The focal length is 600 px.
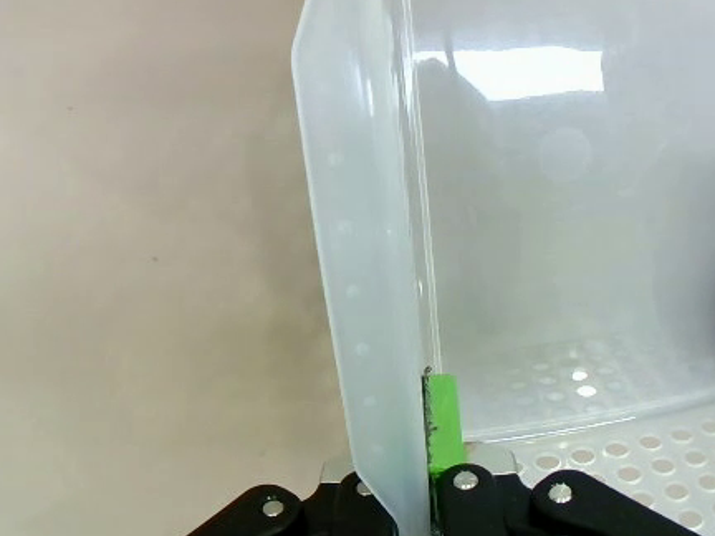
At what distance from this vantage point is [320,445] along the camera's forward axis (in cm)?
20.0

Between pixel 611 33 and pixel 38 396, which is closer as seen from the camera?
pixel 611 33

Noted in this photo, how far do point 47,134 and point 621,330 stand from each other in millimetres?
189

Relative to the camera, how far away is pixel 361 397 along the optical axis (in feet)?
0.314

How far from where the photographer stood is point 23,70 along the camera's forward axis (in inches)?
5.90

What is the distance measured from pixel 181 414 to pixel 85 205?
0.248 feet

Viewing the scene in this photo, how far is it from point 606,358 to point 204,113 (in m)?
0.148

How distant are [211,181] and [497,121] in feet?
0.267

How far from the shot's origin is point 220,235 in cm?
17.0

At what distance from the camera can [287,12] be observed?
0.150 metres

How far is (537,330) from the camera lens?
0.183 metres

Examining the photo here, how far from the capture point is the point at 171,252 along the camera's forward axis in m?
0.172

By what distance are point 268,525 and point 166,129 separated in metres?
0.110

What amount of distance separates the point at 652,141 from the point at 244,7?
12.3 centimetres

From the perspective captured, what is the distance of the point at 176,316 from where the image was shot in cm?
17.9

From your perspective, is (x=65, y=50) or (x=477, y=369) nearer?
(x=65, y=50)

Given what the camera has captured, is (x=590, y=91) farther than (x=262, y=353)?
No

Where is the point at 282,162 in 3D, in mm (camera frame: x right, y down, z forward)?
(-21, -29, 166)

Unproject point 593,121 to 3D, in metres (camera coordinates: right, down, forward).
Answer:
(0.067, -0.041, 0.158)

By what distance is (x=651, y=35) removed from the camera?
0.488 ft

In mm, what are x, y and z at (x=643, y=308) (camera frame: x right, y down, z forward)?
(93, 14, 182)
